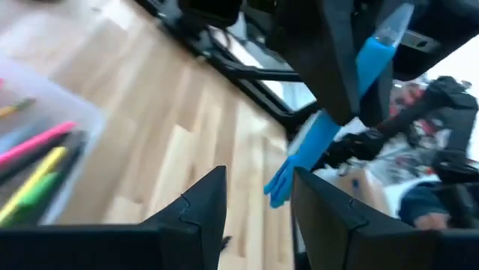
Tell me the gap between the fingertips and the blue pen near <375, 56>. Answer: Roughly 7.6 cm
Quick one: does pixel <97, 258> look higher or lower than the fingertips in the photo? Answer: Lower
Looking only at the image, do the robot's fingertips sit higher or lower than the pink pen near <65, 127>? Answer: Lower
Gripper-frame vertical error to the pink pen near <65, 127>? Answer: 2.2 cm down
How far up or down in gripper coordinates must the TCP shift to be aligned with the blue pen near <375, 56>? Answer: 5.2 cm up
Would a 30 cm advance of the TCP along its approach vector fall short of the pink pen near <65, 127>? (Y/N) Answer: N
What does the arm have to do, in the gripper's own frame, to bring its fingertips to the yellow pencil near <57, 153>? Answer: 19.5 cm left, then 4.2 cm down, then 12.3 cm forward
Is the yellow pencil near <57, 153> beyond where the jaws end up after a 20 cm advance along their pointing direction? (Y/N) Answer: N
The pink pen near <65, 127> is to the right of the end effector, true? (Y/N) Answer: N
